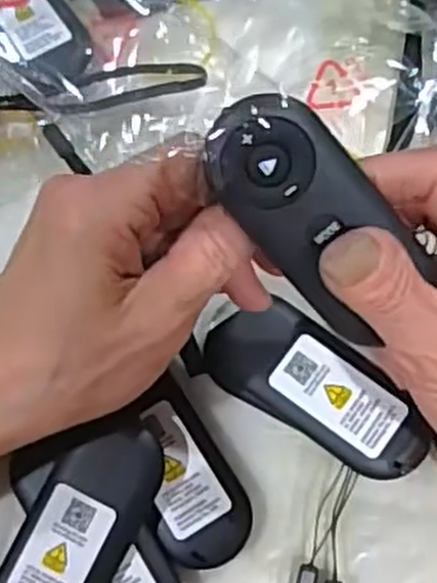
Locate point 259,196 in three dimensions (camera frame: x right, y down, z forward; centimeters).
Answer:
(1.2, -2.9, 24.9)

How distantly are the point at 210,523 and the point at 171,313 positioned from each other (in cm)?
10.1

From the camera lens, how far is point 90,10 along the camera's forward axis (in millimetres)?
385

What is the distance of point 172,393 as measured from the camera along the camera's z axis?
323mm

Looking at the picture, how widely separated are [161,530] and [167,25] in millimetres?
231

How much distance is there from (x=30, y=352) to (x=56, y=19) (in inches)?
7.65

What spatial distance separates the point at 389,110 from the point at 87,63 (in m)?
0.140

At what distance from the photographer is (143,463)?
0.302 meters

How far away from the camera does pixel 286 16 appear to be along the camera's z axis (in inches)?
15.45

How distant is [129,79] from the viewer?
0.369 meters

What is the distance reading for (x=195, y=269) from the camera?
0.836 feet

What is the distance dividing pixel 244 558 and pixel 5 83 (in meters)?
0.227

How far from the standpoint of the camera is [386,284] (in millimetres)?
241

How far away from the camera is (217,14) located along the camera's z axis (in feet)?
1.279

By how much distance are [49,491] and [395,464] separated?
131 millimetres

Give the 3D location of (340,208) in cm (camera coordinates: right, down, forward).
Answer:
(3.7, -2.5, 25.1)

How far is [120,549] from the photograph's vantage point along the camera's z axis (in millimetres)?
299

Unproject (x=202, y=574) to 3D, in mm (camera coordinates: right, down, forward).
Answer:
(-7, 111, 312)
